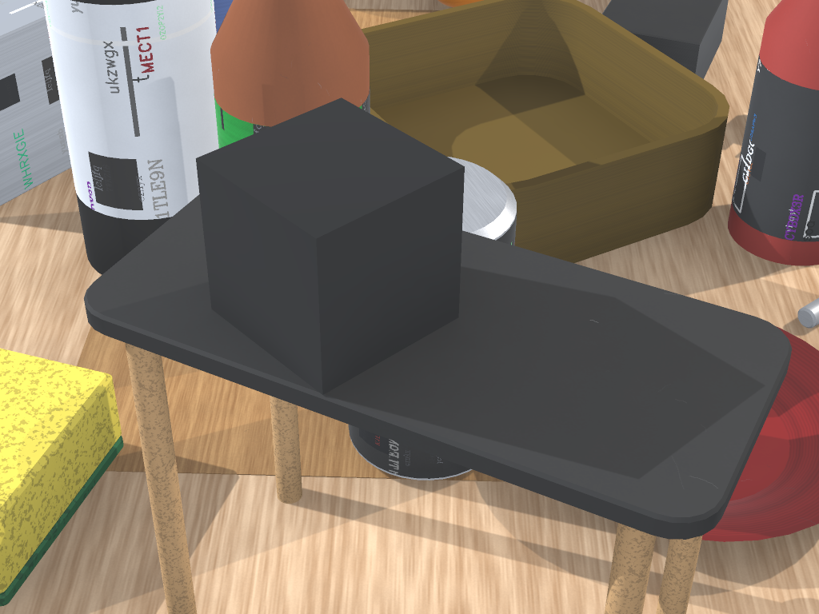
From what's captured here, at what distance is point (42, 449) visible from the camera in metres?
0.50

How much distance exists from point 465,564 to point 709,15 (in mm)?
436

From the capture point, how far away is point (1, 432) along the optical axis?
0.51 metres

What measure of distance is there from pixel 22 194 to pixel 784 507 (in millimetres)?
435

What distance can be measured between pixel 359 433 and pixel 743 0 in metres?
0.53

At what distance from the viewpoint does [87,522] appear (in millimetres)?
526

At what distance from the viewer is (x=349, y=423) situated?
36.6cm

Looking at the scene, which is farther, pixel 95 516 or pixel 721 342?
pixel 95 516

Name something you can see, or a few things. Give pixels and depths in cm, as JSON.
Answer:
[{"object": "bin", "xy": [555, 116], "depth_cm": 78.6}]

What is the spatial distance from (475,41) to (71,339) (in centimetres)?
32.1

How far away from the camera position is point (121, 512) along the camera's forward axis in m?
0.53

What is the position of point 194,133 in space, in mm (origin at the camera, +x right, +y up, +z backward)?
(-100, 81, -613)

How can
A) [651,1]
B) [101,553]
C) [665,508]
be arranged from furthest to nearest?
1. [651,1]
2. [101,553]
3. [665,508]

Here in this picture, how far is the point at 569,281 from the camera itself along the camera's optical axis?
1.340 ft

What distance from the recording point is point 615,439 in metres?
0.35

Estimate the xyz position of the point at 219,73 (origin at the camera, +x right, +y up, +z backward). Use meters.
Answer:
(-0.079, 0.097, -0.544)

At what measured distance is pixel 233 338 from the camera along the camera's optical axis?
1.262 feet

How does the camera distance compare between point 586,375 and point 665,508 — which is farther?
point 586,375
